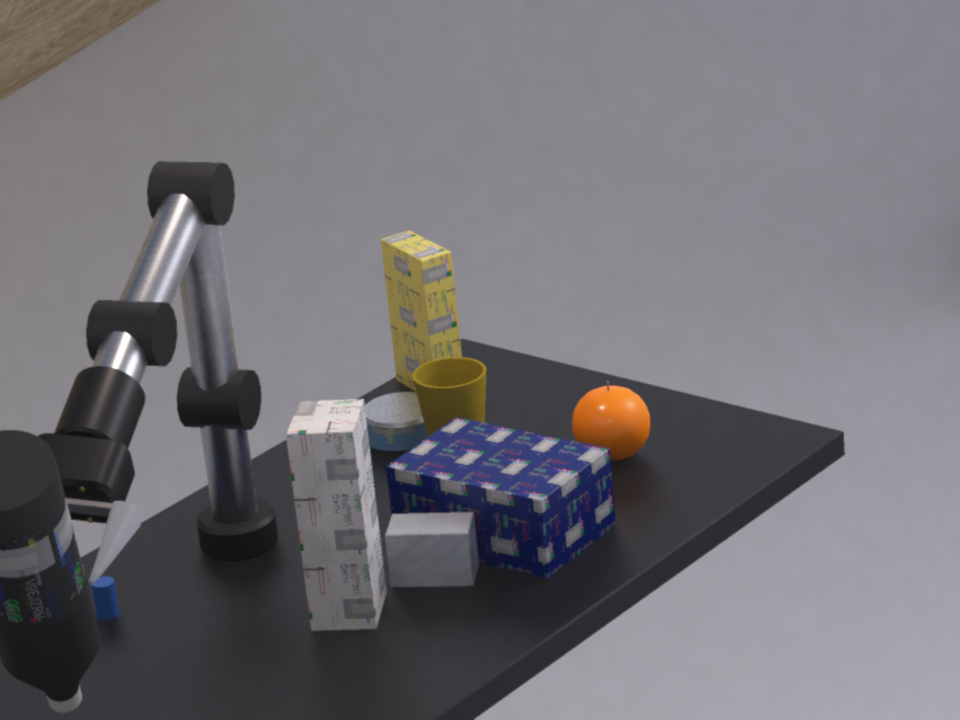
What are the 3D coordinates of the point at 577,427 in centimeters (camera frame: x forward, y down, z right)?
(309.8, 6.9, 10.0)

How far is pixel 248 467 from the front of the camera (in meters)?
2.978

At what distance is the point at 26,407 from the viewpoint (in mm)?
5661

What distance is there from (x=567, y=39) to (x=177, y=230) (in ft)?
15.180

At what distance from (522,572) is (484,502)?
0.253 feet

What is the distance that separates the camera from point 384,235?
6296 millimetres

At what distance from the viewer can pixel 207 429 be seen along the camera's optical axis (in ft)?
9.685

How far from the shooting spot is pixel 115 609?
2.906m

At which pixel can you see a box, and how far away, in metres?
[419,303], 3.251 metres

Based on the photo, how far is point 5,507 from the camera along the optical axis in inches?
96.20

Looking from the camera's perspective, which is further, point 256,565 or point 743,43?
point 743,43

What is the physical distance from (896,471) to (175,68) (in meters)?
2.909

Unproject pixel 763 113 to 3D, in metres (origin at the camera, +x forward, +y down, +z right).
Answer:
(6.765, -0.550, 0.632)

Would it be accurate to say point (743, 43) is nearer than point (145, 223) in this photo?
No

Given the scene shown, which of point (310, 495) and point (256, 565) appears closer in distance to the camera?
point (310, 495)

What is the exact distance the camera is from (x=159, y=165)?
2865 millimetres

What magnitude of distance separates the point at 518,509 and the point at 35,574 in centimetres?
55.5

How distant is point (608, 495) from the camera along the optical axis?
2966 millimetres
